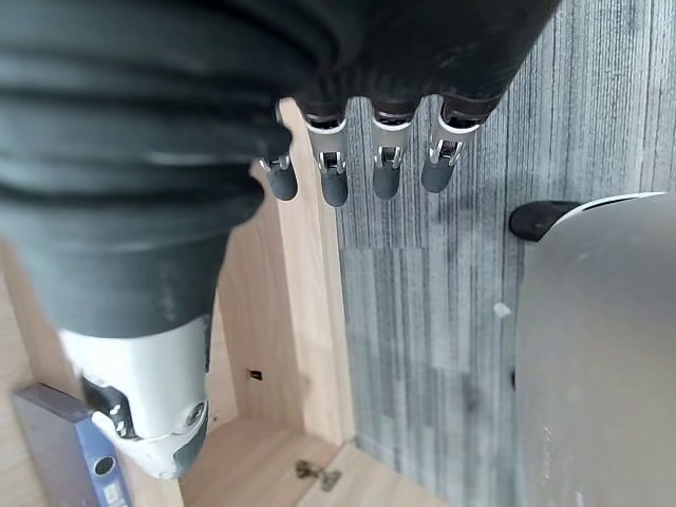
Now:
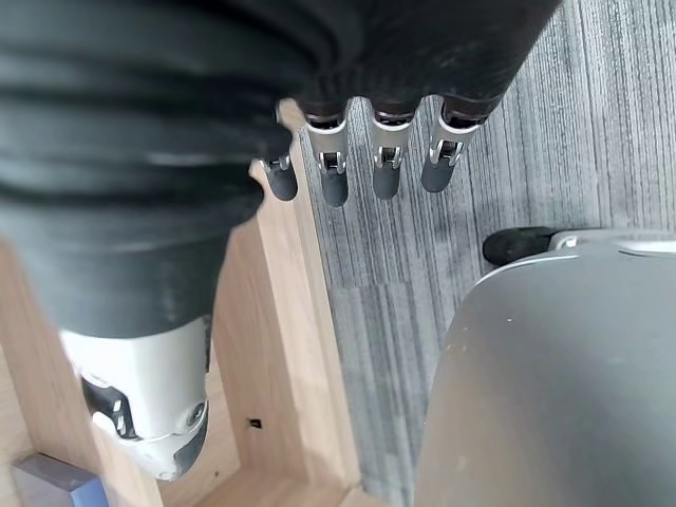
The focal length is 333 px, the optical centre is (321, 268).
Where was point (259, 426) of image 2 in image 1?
[259, 377]
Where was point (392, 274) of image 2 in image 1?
[409, 238]
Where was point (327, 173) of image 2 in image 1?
on the gripper
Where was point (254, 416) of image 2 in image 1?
[254, 368]
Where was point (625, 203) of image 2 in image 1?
[668, 185]
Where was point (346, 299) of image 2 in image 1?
[358, 260]
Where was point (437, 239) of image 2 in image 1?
[462, 205]
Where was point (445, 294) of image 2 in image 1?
[462, 264]
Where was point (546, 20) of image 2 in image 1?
on the gripper
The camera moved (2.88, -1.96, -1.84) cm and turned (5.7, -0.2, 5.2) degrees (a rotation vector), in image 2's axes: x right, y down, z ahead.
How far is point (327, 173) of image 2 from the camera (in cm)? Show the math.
Same point in image 1: it moves with the camera, so can't triangulate
Estimated depth ≈ 15.7 cm
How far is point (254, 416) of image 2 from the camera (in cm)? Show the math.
Same point in image 1: (254, 368)
Lens distortion: small
With the camera's turn undone = (254, 368) rotated by (-5.7, 0.2, -5.2) degrees = (264, 411)
Parallax in x = 264 - 254 = 10 px
Pixels from centre = 264 - 321 = -57 px
Depth = (focal length × move right - pixels from centre × move ahead) / parallax = (333 × 2.88 - (-57) × (-1.84)) / 10 = (959.04 - 104.88) / 10 = 854.16 / 10 = 85.4 cm
